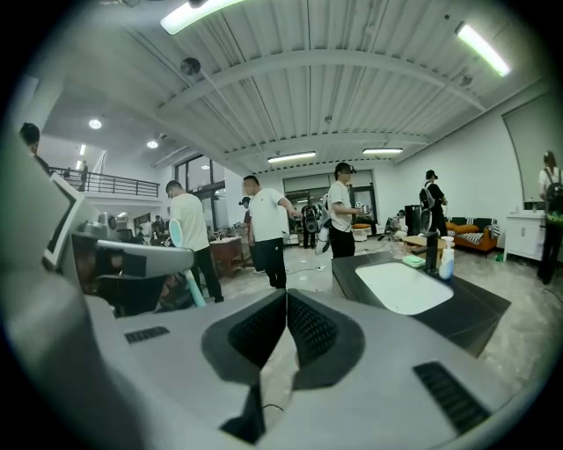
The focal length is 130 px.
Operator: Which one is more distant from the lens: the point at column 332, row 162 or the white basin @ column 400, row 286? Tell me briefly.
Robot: The point at column 332, row 162 is further.
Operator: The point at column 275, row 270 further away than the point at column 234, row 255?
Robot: nope
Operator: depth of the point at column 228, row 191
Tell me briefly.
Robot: Roughly 4.64 meters from the viewpoint.
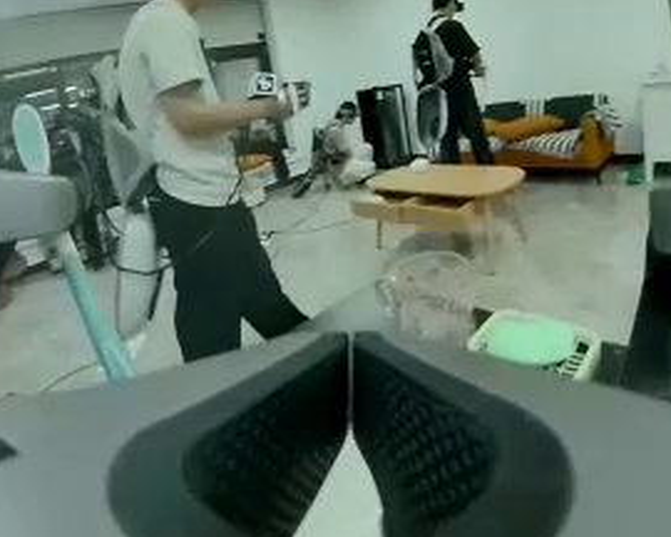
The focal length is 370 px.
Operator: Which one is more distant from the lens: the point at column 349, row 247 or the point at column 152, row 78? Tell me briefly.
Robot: The point at column 349, row 247 is further.
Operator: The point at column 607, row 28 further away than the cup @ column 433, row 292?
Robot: yep
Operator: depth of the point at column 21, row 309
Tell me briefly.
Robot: Roughly 2.50 meters from the viewpoint.
